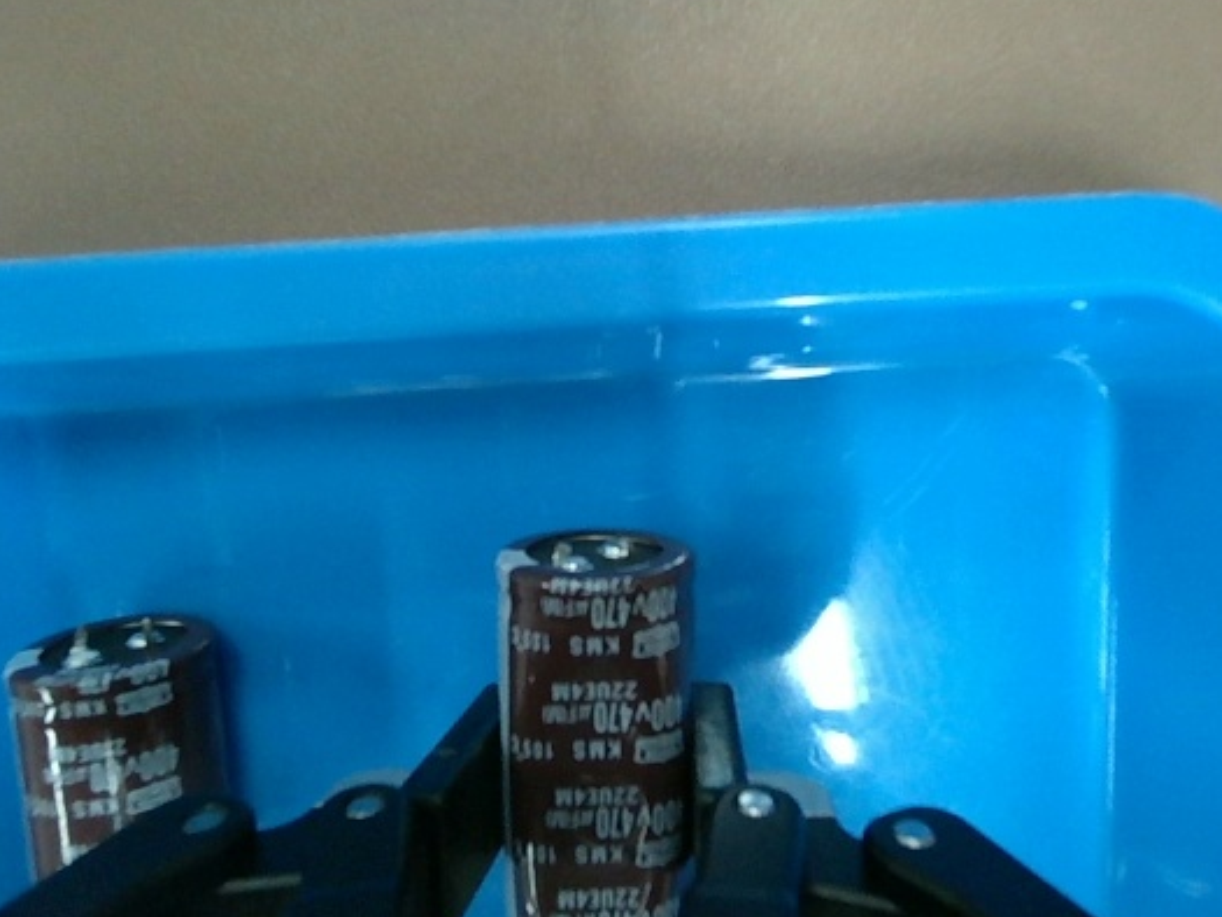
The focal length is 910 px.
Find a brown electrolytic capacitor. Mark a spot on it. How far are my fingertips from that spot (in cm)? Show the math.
Where the fingertips would meet: pixel (600, 767), depth ≈ 16.4 cm
Brown electrolytic capacitor: pixel (599, 697), depth ≈ 12.5 cm
Forward = object depth - fingertip depth = 12.5 - 16.4 = -3.9 cm
Right of the fingertips ≈ 0.2 cm
Down from the fingertips ≈ -2.5 cm
Total distance = √(forward² + right² + down²) = √((-3.9)² + 0.2² + (-2.5)²) = 4.6 cm
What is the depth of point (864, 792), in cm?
17.0
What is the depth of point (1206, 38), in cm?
15.3
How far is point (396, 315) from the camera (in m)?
0.124
